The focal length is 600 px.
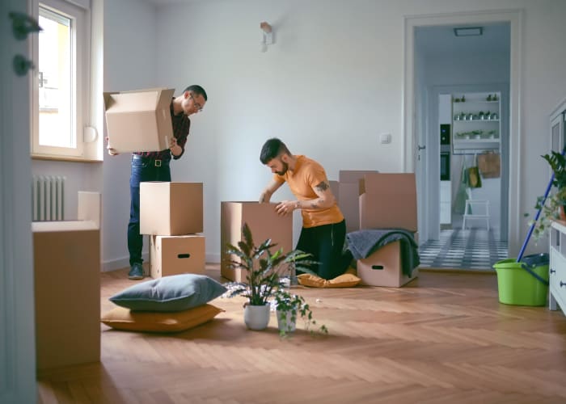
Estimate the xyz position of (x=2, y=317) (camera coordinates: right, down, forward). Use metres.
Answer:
(-0.69, 0.28, 1.49)

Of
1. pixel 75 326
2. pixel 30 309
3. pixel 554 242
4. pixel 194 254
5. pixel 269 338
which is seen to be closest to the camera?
pixel 30 309

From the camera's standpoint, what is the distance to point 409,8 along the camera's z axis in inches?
189

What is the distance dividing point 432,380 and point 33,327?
1.27 m

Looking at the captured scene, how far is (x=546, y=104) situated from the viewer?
180 inches

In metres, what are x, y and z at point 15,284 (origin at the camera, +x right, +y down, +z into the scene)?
(-0.67, 0.21, 1.51)

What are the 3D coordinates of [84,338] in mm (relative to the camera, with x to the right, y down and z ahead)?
(-716, 491, 2172)

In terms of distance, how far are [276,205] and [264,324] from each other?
1.44 m

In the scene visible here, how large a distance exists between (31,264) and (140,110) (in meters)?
2.31

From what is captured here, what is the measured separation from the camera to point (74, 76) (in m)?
4.46

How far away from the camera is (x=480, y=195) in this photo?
33.1 feet

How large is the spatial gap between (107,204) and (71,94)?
0.87 metres

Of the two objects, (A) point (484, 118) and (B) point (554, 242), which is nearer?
(B) point (554, 242)

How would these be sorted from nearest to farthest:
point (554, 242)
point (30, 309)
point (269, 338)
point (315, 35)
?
point (30, 309), point (269, 338), point (554, 242), point (315, 35)

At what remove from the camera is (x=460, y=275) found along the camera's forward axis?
4641 millimetres

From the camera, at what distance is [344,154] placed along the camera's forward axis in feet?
16.3

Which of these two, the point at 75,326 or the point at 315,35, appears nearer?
the point at 75,326

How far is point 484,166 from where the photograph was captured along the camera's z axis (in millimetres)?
9969

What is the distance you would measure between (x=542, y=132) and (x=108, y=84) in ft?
10.9

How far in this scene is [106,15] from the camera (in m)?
4.60

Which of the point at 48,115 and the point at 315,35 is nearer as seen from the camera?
the point at 48,115

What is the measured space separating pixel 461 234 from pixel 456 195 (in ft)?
4.74

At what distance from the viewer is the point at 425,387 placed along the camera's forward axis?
1951 millimetres
